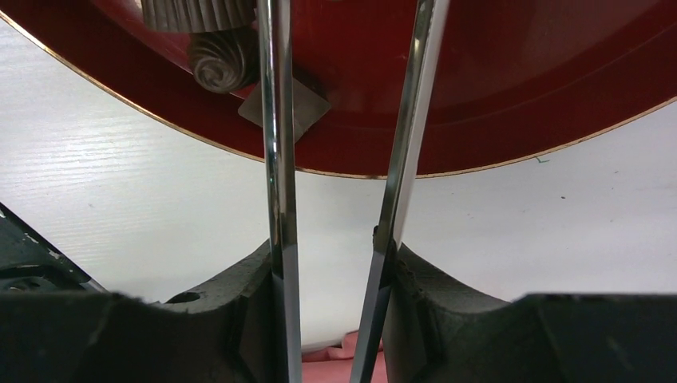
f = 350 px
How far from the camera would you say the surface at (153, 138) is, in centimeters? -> 17.1 centimeters
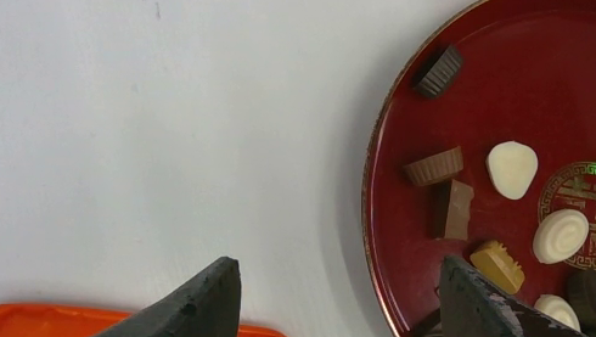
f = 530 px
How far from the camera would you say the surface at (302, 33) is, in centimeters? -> 34.1 centimeters
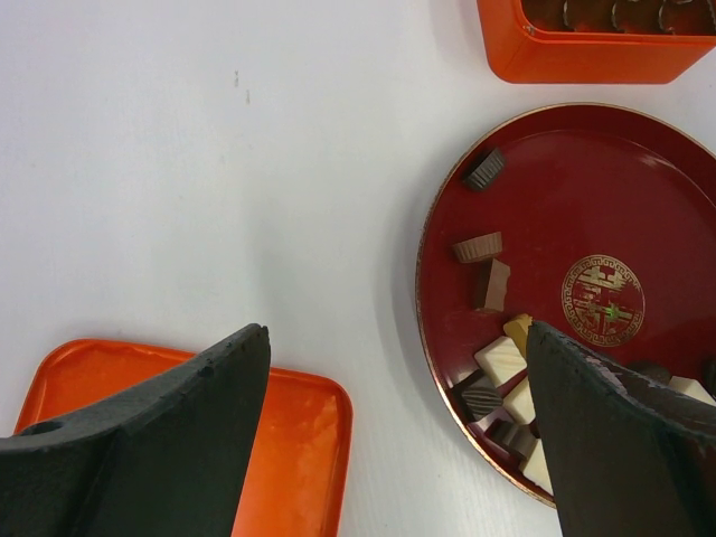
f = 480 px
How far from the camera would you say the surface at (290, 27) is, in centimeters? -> 36.9 centimeters
